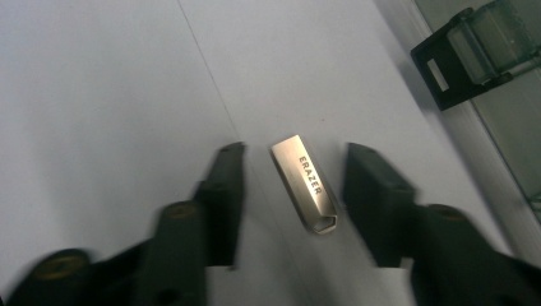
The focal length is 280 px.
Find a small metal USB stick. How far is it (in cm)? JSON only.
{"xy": [305, 184], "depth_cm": 10.7}
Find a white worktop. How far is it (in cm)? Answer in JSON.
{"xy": [96, 82], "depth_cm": 11.6}
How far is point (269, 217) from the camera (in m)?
0.109
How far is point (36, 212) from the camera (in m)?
0.110
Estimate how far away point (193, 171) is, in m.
0.111
